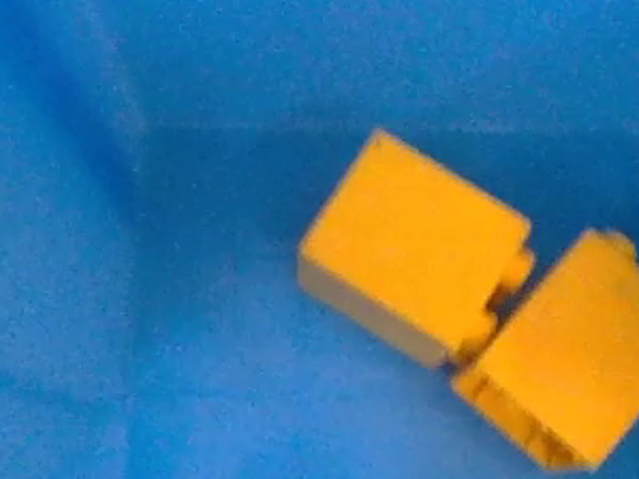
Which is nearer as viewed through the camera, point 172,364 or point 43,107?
point 43,107

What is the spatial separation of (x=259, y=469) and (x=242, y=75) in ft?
0.292

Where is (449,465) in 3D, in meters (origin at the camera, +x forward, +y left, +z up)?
(0.194, -0.031, -0.053)

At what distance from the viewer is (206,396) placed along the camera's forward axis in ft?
0.646

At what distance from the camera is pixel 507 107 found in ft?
0.657

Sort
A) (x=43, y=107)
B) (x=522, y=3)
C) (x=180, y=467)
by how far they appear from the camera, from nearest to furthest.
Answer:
(x=43, y=107) < (x=522, y=3) < (x=180, y=467)

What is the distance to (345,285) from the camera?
0.175 meters

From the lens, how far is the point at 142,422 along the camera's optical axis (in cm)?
19.5

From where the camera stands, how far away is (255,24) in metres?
0.168

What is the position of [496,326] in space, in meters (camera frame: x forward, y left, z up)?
(0.191, -0.040, -0.020)

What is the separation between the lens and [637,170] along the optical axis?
0.209m

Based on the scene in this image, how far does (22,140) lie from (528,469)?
0.134m

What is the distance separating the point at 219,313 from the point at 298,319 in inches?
0.75

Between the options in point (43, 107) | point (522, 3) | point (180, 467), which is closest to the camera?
point (43, 107)

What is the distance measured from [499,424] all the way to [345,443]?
0.036m

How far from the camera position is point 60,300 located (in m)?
0.149

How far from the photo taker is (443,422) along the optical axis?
0.196m

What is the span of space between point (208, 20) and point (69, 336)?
0.066 m

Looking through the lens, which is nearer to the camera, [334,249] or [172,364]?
[334,249]

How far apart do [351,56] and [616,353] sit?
81 mm

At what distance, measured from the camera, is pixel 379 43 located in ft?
0.573

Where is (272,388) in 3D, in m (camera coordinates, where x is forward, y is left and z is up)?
(0.198, 0.011, -0.036)
